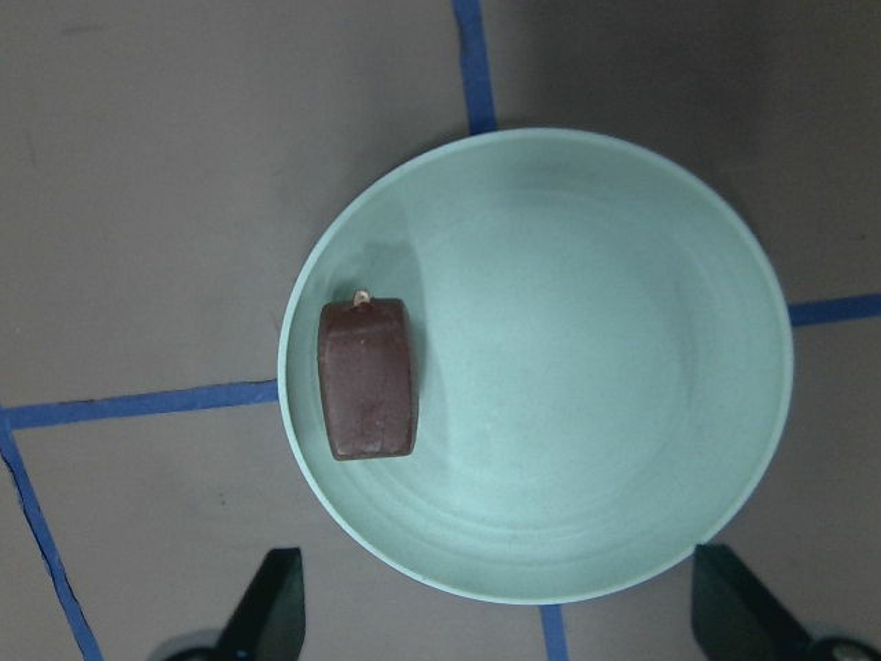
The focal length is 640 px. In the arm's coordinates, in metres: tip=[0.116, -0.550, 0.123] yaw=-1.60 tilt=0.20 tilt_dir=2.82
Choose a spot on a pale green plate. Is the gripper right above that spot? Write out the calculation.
Pale green plate: pixel (598, 310)
Where the gripper would land: (488, 388)
Gap right in the image ≈ 0.044 m
Gap up in the image ≈ 0.034 m
Image right, in the arm's axes = (cos(yaw), sin(yaw)) = (cos(-1.60), sin(-1.60)) = (-0.029, -1.000)
Image up, in the arm's axes = (-sin(yaw), cos(yaw)) = (1.000, -0.029)
Move = gap right * image right + gap up * image up = 0.044 * (-0.029, -1.000) + 0.034 * (1.000, -0.029) = (0.033, -0.045) m
Target = tip + move = (0.116, -0.550) + (0.033, -0.045) = (0.149, -0.595) m
Distance to move = sqrt(0.033^2 + (-0.045)^2) = 0.056 m
Lined up (within 0.02 m)? 0.056 >= 0.02, so no
